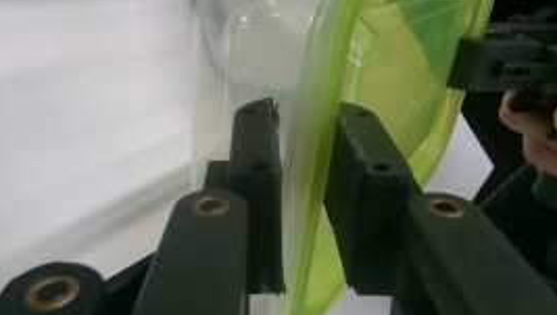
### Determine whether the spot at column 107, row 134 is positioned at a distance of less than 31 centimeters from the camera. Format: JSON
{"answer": true}

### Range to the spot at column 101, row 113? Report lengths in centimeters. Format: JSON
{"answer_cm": 22.2}

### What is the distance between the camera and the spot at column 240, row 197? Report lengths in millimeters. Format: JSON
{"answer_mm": 78}

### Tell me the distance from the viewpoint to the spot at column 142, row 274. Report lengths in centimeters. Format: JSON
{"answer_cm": 7.5}

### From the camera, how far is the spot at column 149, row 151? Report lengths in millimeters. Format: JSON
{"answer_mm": 233}

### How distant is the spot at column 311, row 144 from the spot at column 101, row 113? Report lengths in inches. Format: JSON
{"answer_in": 6.1}

